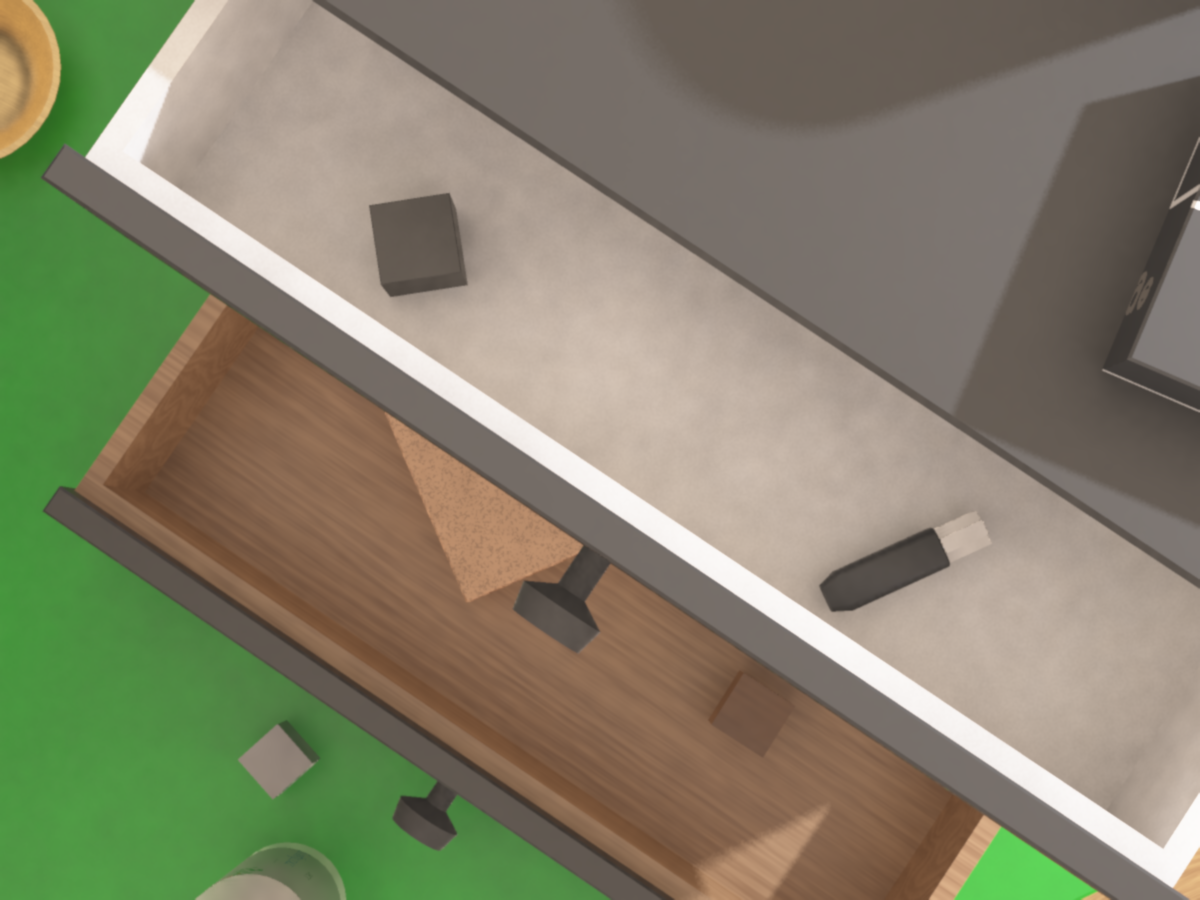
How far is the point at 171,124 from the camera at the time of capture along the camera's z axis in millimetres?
554

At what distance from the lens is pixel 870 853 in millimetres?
776

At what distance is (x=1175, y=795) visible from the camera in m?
0.534

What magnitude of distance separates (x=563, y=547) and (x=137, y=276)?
0.231 metres

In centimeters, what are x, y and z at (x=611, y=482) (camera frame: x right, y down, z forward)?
(0.3, 0.9, 52.4)

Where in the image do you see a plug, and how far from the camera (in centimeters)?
(903, 563), 57.6 centimeters

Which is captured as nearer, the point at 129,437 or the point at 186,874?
the point at 129,437

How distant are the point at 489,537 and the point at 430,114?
0.710 ft

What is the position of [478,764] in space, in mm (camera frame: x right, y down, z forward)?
(-48, 124, 714)

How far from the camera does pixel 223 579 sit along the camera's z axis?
720 mm

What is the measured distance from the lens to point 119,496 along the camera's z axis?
0.722m

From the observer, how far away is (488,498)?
0.758 m

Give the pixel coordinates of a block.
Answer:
[279,759]

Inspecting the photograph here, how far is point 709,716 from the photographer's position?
780mm

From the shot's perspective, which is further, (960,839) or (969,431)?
(960,839)

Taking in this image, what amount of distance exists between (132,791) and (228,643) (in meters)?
0.076

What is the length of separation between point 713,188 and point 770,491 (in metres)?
0.126

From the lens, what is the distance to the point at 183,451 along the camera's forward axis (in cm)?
78.9

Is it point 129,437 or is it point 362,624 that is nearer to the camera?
point 129,437
